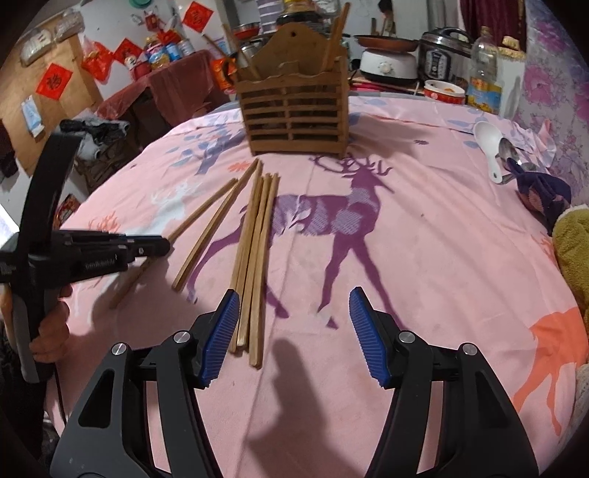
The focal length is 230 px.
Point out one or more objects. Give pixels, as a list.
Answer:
- metal spoon (510,153)
- white spoon (487,147)

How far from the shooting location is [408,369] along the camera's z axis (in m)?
0.056

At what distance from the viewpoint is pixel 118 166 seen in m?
1.529

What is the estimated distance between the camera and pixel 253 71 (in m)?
0.244

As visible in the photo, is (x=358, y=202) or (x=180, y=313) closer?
(x=180, y=313)

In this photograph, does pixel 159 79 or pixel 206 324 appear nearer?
pixel 206 324

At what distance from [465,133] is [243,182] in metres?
0.420

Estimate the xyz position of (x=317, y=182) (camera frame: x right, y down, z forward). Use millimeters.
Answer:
(25, -59, 250)

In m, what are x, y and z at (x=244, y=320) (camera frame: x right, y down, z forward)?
(-0.035, 0.060, 0.147)

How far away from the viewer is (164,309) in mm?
159

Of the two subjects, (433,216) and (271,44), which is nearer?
(433,216)

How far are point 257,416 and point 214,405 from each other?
0.095ft

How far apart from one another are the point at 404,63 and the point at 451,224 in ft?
2.454

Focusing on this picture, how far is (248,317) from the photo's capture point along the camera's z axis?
0.485 feet

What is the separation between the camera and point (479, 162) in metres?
0.244

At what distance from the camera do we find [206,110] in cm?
179.1

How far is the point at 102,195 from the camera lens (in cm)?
34.8

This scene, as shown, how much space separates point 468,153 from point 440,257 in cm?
24.1
